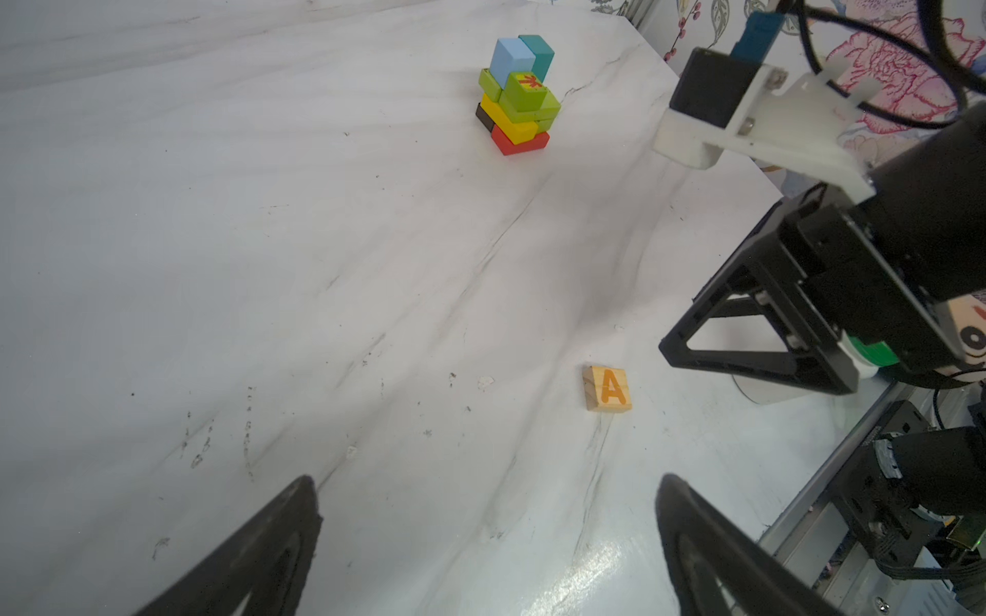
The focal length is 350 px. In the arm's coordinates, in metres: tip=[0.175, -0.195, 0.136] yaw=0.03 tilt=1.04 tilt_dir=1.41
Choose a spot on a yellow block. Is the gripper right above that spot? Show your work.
Yellow block: at (522, 131)
Where the gripper would land: (416, 512)
Gap right in the picture ≈ 0.074 m
Gap up in the picture ≈ 0.316 m
Picture right, in the arm's axes = (cos(yaw), sin(yaw)) = (cos(0.03), sin(0.03)) = (1.000, 0.030)
Picture up, in the arm's axes = (-sin(yaw), cos(yaw)) = (-0.030, 1.000)
Move = gap right × picture right + gap up × picture up = 0.074 × (1.000, 0.030) + 0.316 × (-0.030, 1.000) = (0.065, 0.318) m
Goal = tip + move = (0.175, -0.195) + (0.065, 0.318) = (0.240, 0.123) m
Length of the move = √(0.065² + 0.318²) = 0.325 m
Lined up (within 0.02 m)? 0.325 ≥ 0.02, so no
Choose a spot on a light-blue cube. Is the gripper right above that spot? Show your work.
Light-blue cube: at (515, 58)
Where the gripper would land: (416, 512)
Gap right in the picture ≈ 0.048 m
Gap up in the picture ≈ 0.343 m
Picture right, in the arm's axes = (cos(yaw), sin(yaw)) = (cos(0.03), sin(0.03)) = (1.000, 0.030)
Picture up, in the arm's axes = (-sin(yaw), cos(yaw)) = (-0.030, 1.000)
Move = gap right × picture right + gap up × picture up = 0.048 × (1.000, 0.030) + 0.343 × (-0.030, 1.000) = (0.038, 0.344) m
Goal = tip + move = (0.175, -0.195) + (0.038, 0.344) = (0.213, 0.149) m
Length of the move = √(0.038² + 0.344²) = 0.346 m
Lined up (within 0.02 m)? 0.346 ≥ 0.02, so no
